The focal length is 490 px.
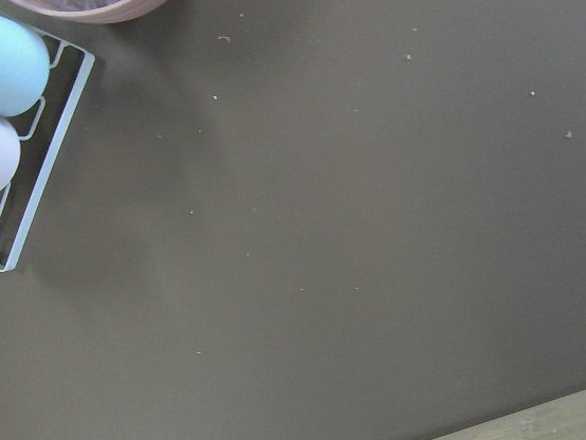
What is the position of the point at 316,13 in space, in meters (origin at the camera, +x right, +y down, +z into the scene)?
(0.022, -0.188, 0.446)

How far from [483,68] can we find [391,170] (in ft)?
0.398

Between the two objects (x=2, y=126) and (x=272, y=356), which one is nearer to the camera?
(x=2, y=126)

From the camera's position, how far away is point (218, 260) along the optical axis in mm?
464

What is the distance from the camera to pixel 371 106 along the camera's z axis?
0.445m

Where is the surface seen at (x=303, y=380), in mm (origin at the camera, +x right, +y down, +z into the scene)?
(9, 150, 460)

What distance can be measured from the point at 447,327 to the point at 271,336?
0.535 ft

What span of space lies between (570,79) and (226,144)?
31.3 cm

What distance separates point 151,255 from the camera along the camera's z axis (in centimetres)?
46.9

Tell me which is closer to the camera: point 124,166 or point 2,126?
point 2,126

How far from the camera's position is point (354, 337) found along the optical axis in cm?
45.5

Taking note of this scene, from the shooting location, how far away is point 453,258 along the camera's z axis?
1.455ft

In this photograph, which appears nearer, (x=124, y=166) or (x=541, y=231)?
(x=541, y=231)

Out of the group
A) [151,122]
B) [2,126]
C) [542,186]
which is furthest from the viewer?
[151,122]

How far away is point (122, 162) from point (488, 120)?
1.112 ft

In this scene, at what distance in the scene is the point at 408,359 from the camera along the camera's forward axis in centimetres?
45.1

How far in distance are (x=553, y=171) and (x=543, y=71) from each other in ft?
0.293

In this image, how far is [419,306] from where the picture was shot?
0.448m

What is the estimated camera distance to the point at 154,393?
0.474 metres

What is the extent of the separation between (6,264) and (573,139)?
534 mm

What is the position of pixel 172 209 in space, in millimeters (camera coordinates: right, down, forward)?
(-113, -9, 466)

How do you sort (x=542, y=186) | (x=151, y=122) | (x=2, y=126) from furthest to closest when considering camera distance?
(x=151, y=122) → (x=542, y=186) → (x=2, y=126)

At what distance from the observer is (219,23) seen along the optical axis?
455 mm
